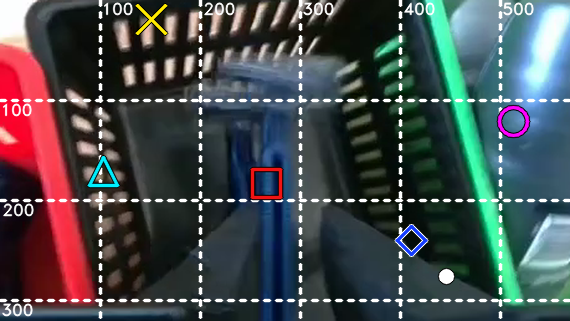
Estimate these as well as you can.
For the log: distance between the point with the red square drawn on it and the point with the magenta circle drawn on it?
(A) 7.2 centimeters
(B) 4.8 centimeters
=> (A)
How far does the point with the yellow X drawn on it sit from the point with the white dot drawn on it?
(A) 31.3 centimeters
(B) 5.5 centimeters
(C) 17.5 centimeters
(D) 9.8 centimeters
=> (D)
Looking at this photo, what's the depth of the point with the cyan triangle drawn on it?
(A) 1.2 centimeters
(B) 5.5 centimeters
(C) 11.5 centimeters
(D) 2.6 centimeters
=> (C)
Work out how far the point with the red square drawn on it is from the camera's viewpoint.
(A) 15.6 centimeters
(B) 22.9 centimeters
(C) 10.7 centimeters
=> (C)
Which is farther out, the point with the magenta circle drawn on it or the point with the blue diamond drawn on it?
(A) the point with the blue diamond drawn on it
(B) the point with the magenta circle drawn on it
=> (A)
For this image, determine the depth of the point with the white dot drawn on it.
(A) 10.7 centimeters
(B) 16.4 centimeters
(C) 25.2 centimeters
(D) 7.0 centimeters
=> (D)
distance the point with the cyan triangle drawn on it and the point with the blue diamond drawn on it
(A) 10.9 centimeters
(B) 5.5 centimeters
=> (A)
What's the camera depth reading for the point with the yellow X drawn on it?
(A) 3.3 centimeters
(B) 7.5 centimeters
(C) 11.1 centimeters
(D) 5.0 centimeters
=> (C)
